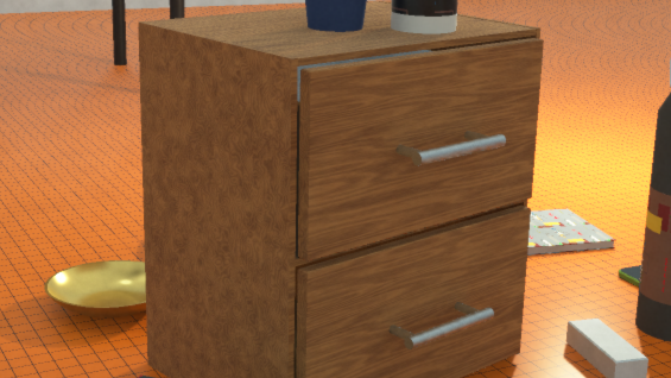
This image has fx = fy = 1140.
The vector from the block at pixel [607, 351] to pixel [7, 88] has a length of 1.54 meters.
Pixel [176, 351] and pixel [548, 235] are 0.58 meters apart.
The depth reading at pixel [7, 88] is 2.27 meters.
